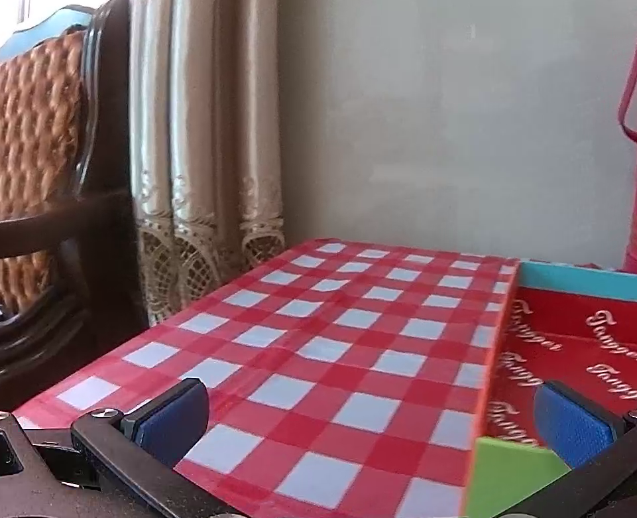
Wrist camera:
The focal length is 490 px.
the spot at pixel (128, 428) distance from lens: 9.7 centimeters.
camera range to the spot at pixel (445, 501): 19.9 centimeters.
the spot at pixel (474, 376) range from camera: 30.5 centimeters.
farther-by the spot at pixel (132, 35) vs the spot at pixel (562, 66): 10.3 centimeters.
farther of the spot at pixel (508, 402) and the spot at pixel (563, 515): The spot at pixel (508, 402).
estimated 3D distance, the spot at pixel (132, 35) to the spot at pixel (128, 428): 67.4 centimeters.
